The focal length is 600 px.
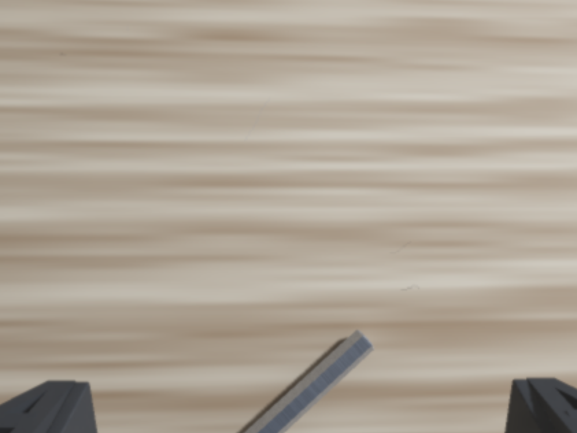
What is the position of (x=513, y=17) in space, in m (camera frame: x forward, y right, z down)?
(0.189, 0.072, -0.064)

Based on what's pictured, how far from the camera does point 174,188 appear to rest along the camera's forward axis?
0.17m

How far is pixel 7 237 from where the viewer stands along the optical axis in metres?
0.17

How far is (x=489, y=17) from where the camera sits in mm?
189

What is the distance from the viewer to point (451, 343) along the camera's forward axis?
17.4 centimetres

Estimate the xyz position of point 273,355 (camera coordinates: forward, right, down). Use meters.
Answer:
(0.170, -0.004, 0.040)

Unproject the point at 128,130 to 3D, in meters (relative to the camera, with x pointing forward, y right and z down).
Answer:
(0.175, -0.047, -0.025)

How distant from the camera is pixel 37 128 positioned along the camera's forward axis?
17.4 cm

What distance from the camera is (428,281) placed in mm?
176

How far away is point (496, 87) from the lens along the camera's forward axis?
186 millimetres

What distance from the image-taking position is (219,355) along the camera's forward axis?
0.554 feet

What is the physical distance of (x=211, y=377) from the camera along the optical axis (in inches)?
6.61
